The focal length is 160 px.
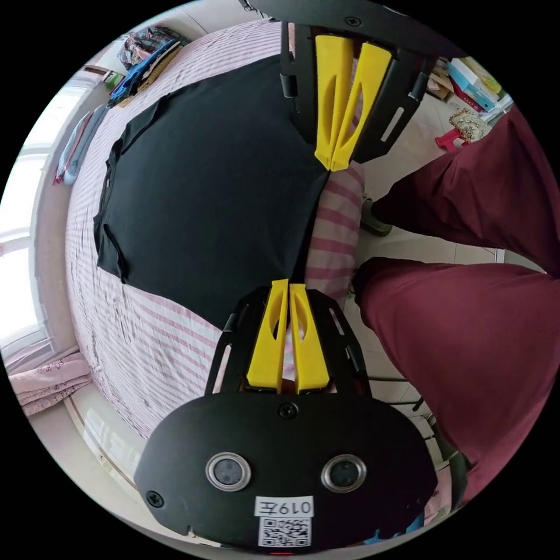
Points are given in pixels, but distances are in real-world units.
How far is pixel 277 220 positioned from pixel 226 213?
0.230ft

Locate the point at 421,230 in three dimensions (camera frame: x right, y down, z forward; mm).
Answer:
(337, -133, 302)

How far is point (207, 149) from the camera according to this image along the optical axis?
0.184 meters

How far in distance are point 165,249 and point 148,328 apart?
21.0 centimetres

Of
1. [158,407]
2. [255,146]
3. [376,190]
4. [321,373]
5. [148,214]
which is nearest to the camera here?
[321,373]

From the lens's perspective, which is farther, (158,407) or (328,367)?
(158,407)

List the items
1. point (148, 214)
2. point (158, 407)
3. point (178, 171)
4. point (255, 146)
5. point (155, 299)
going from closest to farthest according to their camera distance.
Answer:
1. point (255, 146)
2. point (178, 171)
3. point (148, 214)
4. point (155, 299)
5. point (158, 407)

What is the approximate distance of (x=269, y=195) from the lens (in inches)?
6.99

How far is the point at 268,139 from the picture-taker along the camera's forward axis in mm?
161

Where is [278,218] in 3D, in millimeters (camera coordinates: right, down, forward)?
(-4, -77, 181)

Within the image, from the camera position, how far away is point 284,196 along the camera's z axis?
0.174 m

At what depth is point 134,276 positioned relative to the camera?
272 millimetres

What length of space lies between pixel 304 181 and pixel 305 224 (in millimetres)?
51

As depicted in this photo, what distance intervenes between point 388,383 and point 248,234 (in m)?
1.116

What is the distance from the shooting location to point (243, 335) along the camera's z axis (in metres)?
0.081

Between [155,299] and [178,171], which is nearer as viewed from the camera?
[178,171]

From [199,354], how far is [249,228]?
0.247 m

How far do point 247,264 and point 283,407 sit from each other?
0.174m

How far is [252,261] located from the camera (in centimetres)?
20.0

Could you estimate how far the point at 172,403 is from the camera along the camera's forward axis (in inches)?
13.96

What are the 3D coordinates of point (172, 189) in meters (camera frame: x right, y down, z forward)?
(-0.183, -0.159, 0.211)

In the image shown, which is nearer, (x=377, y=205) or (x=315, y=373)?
(x=315, y=373)

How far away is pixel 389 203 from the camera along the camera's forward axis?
0.380m
